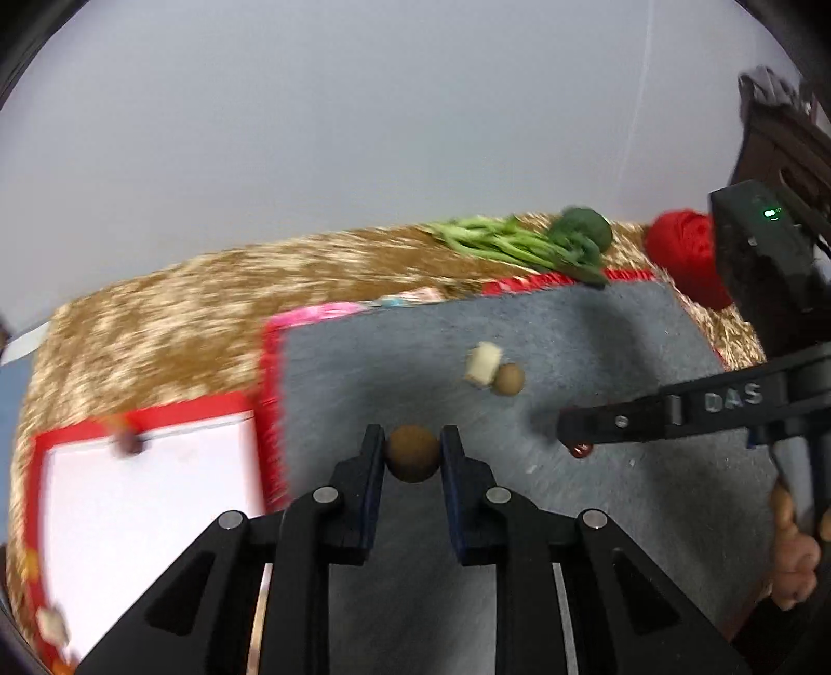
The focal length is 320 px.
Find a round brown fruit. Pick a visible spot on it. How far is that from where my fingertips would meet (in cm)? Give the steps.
Where the fingertips would meet: pixel (411, 433), depth ≈ 13.1 cm
Round brown fruit: pixel (414, 453), depth ≈ 10.8 cm
Forward = object depth - fingertip depth = 10.8 - 13.1 = -2.3 cm
Right of the fingertips ≈ 0.1 cm
Down from the fingertips ≈ 0.1 cm
Distance = √(forward² + right² + down²) = √((-2.3)² + 0.1² + 0.1²) = 2.3 cm
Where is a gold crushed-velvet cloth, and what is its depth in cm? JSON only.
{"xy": [174, 334], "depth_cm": 23.3}
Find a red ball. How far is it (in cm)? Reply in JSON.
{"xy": [670, 247], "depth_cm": 30.8}
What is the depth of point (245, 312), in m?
0.25
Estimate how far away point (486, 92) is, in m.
0.24
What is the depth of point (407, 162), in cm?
29.6
